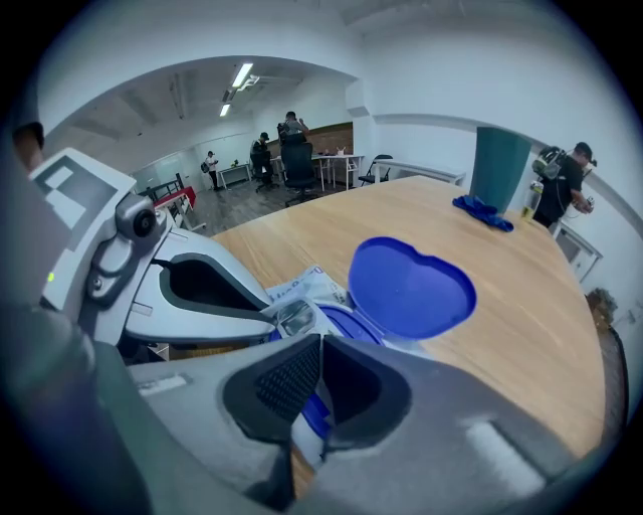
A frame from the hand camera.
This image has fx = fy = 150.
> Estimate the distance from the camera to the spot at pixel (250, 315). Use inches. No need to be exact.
I'd estimate 4 inches.
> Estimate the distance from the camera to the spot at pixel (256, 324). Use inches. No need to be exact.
I'd estimate 4 inches.
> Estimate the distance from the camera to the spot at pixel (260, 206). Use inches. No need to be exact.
I'd estimate 105 inches.
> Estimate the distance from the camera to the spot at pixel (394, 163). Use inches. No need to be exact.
I'd estimate 58 inches.
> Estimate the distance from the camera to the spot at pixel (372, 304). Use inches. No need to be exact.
I'd estimate 5 inches.
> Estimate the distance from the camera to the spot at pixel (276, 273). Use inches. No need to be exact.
I'd estimate 8 inches.
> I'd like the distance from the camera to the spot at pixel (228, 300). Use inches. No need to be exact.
Looks like 5 inches.
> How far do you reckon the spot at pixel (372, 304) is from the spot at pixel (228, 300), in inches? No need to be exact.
Best guess: 5 inches.
